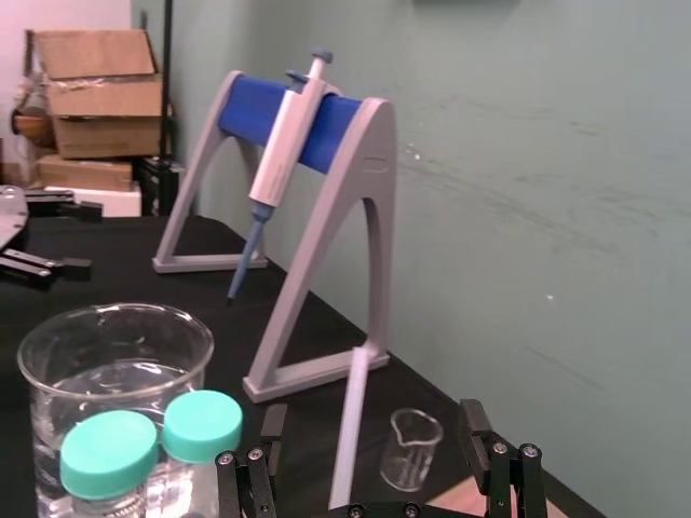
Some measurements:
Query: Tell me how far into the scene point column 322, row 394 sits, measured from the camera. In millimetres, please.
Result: 419
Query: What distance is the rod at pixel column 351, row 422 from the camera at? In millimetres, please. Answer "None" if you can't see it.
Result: 173
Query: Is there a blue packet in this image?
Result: nope
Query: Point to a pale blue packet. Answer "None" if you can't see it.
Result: None
